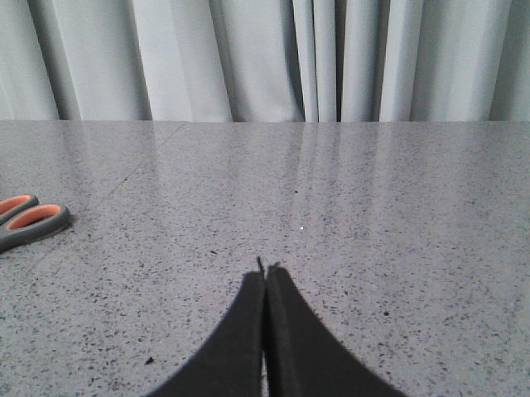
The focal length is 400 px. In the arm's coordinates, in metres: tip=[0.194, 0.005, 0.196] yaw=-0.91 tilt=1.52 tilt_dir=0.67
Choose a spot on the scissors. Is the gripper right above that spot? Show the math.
Scissors: pixel (28, 221)
Spot straight below the gripper: below the picture
Gap right in the picture: about -0.203 m
Gap up in the picture: about 0.208 m
Picture right, in the arm's axes = (cos(yaw), sin(yaw)) = (cos(-0.91), sin(-0.91)) = (0.614, -0.790)
Picture up, in the arm's axes = (-sin(yaw), cos(yaw)) = (0.790, 0.614)
Move = gap right * picture right + gap up * picture up = -0.203 * (0.614, -0.790) + 0.208 * (0.790, 0.614) = (0.040, 0.288) m
Goal = tip + move = (0.194, 0.005) + (0.040, 0.288) = (0.234, 0.293) m
Distance to move = sqrt(0.040^2 + 0.288^2) = 0.291 m
Lined up (within 0.02 m)? 0.291 >= 0.02, so no
